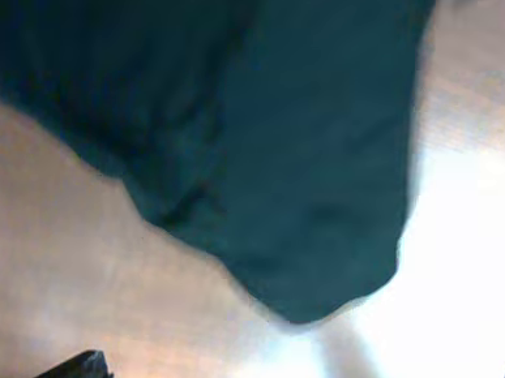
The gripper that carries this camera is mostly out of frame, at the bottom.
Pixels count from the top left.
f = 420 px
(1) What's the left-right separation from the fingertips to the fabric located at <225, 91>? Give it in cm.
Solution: left: 4 cm
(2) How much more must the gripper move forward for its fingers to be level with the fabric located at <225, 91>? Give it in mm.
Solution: 138 mm
